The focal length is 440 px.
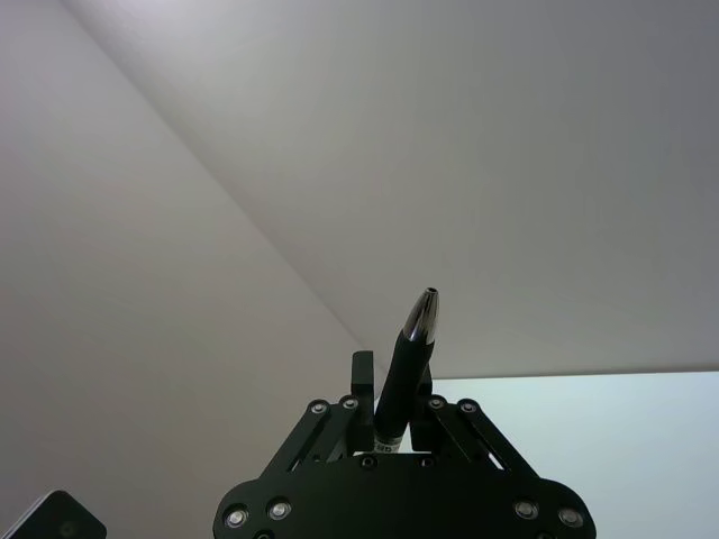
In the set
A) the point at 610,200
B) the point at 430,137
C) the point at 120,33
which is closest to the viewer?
the point at 610,200

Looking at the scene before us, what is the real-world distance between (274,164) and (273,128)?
0.241ft

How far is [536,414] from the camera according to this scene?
1.672 feet

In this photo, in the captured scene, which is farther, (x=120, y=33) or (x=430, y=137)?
(x=120, y=33)

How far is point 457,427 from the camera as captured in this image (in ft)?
0.46

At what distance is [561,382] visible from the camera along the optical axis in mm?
529

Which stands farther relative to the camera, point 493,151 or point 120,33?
point 120,33

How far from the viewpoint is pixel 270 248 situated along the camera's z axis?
867 mm

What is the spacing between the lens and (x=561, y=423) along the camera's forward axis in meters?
0.47

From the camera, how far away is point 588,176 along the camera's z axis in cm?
35.4

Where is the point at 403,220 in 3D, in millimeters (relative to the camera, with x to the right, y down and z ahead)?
(53, -61, 558)

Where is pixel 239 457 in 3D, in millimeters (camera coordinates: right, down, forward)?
(-209, 324, 755)

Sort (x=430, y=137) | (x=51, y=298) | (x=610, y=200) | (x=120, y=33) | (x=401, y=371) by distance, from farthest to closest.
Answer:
(x=120, y=33) > (x=51, y=298) > (x=430, y=137) > (x=610, y=200) > (x=401, y=371)

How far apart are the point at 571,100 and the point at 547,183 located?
0.256 feet

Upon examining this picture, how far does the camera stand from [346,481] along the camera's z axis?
0.373 feet

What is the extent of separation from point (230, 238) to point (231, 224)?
0.03m

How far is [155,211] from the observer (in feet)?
2.56

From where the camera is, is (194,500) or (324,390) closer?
(194,500)

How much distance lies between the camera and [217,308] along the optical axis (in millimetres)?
794

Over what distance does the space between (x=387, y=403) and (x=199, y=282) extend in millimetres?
707

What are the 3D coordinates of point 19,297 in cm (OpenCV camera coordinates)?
(-51.3, 4.2, 65.5)

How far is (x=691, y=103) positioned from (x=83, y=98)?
86.9 cm

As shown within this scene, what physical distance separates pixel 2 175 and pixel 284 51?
514mm
